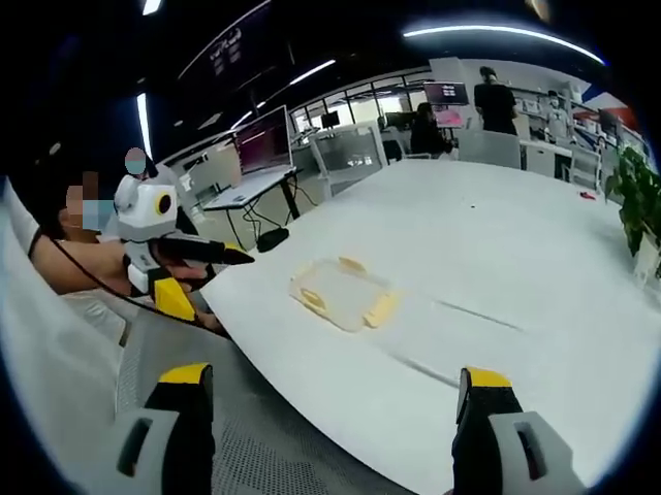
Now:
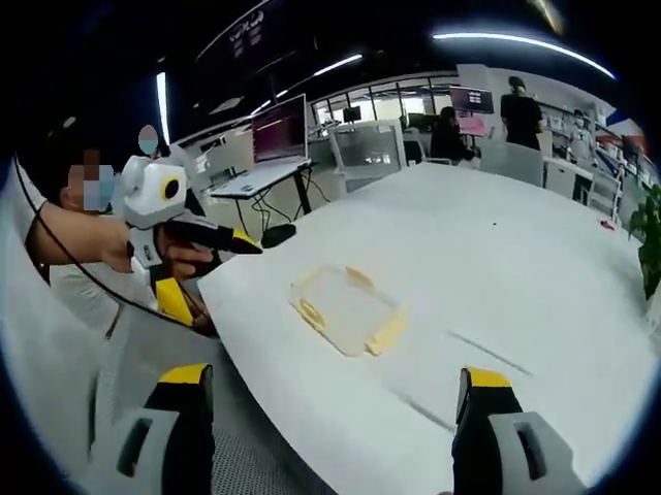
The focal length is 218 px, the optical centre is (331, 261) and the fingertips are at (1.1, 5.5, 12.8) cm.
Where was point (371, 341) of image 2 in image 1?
[368, 315]
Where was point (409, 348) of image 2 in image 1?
[403, 318]
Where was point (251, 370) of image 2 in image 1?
[261, 358]
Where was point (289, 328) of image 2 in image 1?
[293, 316]
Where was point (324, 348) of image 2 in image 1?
[326, 328]
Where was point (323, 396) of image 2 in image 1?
[330, 369]
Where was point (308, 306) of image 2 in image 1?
[309, 294]
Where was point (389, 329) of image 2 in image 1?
[384, 305]
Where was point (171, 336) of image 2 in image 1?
[183, 336]
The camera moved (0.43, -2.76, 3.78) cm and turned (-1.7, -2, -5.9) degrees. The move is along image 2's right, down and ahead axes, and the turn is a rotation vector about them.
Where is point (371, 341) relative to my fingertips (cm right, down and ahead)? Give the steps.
In image 1: (368, 315)
Lens distortion: too large to triangulate
Depth ≈ 26.6 cm
Right of the camera ≈ 5.1 cm
Down from the camera ≈ 10.4 cm
Offset = (right, down, depth) - fingertips = (5.1, 10.4, 26.6) - (1.1, 5.5, 12.8) = (4.0, 4.9, 13.8) cm
Between the fingers? no
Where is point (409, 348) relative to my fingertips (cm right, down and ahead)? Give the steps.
In image 1: (403, 318)
Lens distortion: too large to triangulate
Depth ≈ 24.7 cm
Right of the camera ≈ 9.8 cm
Down from the camera ≈ 10.9 cm
Offset = (right, down, depth) - fingertips = (9.8, 10.9, 24.7) - (1.1, 5.5, 12.8) = (8.7, 5.4, 11.9) cm
Between the fingers? no
